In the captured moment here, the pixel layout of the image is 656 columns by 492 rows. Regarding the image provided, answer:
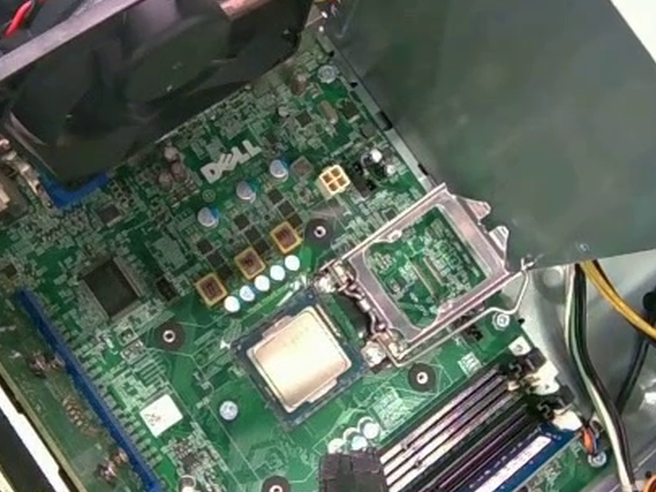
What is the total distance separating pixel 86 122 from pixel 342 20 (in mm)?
132

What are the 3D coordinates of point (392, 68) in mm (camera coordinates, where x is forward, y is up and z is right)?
(259, 72, 26)

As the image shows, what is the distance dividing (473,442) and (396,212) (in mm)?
102

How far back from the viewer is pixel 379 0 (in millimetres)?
236

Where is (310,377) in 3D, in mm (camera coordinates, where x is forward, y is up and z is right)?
(260, -53, -7)

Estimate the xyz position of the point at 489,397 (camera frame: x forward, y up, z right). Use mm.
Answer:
(273, -64, 68)

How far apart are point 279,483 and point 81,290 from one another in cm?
11.0

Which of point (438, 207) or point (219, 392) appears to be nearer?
point (219, 392)

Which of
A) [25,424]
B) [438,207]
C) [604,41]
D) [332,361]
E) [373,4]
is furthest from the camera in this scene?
[438,207]

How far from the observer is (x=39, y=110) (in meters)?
0.160

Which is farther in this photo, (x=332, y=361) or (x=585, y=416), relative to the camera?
(x=585, y=416)

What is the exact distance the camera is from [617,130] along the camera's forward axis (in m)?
0.172

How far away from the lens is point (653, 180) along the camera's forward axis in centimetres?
17.2

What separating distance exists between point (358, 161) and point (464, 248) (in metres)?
0.060

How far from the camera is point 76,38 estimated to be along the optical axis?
124mm

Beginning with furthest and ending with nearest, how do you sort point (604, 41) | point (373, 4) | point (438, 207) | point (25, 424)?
point (438, 207) > point (373, 4) > point (25, 424) > point (604, 41)

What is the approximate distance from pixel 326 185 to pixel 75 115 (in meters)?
0.117

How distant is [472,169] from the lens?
0.254 meters

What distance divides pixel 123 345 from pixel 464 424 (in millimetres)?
143

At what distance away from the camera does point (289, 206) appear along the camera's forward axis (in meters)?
0.272

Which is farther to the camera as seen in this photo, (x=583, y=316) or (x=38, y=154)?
(x=583, y=316)

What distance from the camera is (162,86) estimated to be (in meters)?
0.181

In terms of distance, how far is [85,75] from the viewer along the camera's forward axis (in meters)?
0.160
